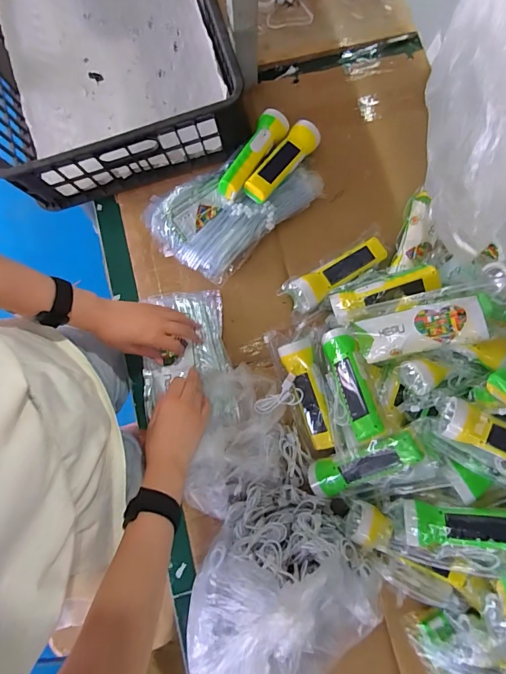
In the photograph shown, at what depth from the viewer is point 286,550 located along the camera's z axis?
0.540 m

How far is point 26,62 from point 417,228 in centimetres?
79.6

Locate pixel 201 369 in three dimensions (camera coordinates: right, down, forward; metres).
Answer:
(-0.082, 0.048, 0.651)

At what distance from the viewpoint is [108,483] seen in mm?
511

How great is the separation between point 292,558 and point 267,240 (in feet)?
1.581

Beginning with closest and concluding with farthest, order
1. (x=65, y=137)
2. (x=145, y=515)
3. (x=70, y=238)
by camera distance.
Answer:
(x=145, y=515), (x=65, y=137), (x=70, y=238)

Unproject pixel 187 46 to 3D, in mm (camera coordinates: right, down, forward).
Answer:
(-124, -557, 698)

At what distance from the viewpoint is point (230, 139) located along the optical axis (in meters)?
0.631

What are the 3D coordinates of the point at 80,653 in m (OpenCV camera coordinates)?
(-0.139, 0.255, 0.353)

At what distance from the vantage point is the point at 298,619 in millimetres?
436

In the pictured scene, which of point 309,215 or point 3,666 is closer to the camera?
point 3,666

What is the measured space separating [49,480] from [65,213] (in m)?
1.739

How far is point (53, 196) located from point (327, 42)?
1.968 feet

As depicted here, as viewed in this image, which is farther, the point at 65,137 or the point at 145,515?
the point at 65,137

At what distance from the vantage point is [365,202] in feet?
2.203

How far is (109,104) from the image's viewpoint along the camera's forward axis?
2.327 feet

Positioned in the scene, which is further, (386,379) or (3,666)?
(386,379)

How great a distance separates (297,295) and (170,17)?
23.43 inches

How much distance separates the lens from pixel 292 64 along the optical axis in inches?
27.68

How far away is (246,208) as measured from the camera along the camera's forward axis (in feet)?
2.064

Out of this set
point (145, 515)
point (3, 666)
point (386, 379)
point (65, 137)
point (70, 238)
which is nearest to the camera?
point (3, 666)

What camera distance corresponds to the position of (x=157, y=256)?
0.675 m

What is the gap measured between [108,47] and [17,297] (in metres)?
0.595
